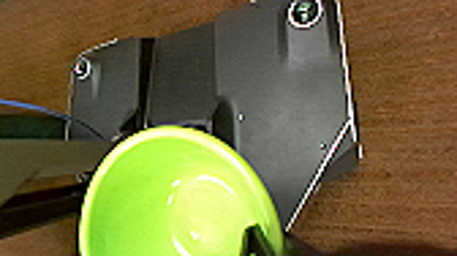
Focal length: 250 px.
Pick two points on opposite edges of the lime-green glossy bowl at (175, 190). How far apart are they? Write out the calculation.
Actual size ≈ 10.2 cm
Edge pixels: (88, 190), (265, 190)
Size in the image = 265 - 88 = 177 px
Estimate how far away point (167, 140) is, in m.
0.140
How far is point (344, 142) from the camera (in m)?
0.382
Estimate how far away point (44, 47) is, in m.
1.042
